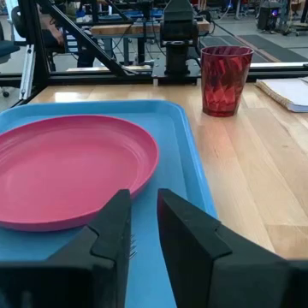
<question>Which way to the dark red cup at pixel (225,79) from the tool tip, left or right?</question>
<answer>Right</answer>
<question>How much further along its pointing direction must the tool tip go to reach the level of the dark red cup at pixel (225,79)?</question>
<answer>Roughly 39.9 centimetres</answer>
